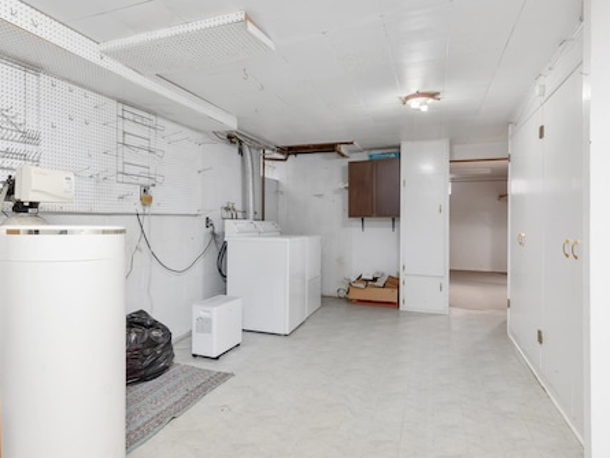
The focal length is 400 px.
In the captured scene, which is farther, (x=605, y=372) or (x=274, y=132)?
(x=274, y=132)

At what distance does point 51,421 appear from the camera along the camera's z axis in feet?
4.66

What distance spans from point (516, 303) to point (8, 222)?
4352 mm

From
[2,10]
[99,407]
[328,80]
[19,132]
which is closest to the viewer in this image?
[99,407]

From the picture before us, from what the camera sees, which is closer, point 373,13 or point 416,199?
point 373,13

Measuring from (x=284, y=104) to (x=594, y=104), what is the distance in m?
2.52

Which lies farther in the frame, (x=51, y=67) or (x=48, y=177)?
(x=51, y=67)

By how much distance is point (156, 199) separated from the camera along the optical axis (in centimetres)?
371

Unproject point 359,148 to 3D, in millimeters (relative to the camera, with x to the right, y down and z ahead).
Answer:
(792, -1220, 6298)

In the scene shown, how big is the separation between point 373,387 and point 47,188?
102 inches

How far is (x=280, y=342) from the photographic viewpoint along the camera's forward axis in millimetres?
4142

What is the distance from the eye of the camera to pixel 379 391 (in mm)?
3018

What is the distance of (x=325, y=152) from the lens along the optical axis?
6.63 m

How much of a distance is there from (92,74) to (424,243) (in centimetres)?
459

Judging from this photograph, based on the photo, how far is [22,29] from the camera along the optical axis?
76.1 inches

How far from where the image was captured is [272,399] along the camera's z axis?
9.11ft

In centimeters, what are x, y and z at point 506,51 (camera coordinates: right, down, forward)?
(130, -117, 286)

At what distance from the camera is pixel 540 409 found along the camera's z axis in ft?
9.28

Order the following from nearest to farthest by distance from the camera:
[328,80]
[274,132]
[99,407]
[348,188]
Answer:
[99,407] → [328,80] → [274,132] → [348,188]

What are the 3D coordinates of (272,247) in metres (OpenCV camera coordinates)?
(-0.38, 0.21, 4.37)

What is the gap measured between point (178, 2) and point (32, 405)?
199 centimetres

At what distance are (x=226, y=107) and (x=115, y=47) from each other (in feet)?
5.23

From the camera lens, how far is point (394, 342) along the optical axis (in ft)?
14.1
